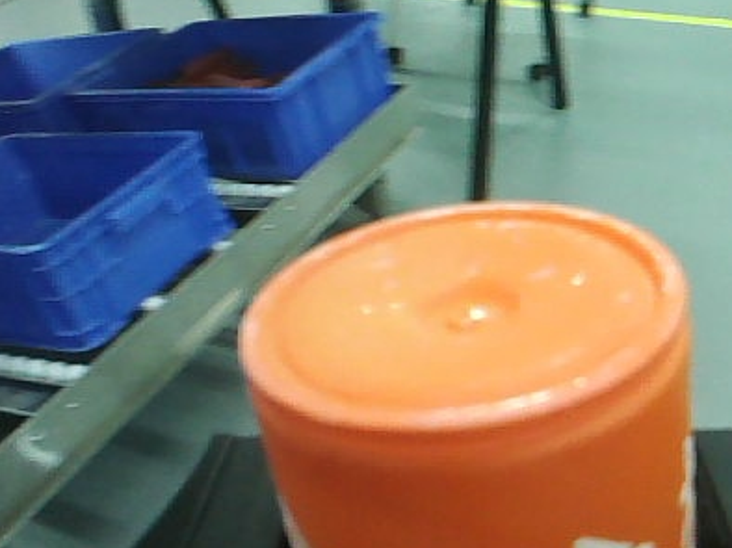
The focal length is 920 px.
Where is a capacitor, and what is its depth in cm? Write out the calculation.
Location: (469, 366)
Edge pixels: (269, 462), (694, 459)
Size in the image = √((694 - 269)² + (462 - 459)²) = 425 px
True size ≈ 4.2 cm
Distance from the camera = focal length × true size / size in the image = 920 × 4.2 / 425 = 9.1 cm
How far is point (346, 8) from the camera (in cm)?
177.3
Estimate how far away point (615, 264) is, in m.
0.10
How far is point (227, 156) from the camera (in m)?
1.56
